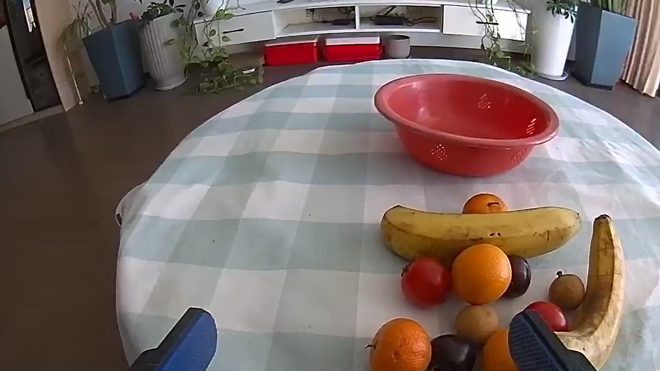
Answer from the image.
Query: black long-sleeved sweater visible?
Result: no
Query: Find a brownish round fruit and give the pixel.
Result: [566, 290]
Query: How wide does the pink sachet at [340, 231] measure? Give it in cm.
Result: not in view
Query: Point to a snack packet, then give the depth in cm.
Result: snack packet not visible
Query: How about the tomato at [426, 281], does it exceed 5.8 centimeters across?
Result: no
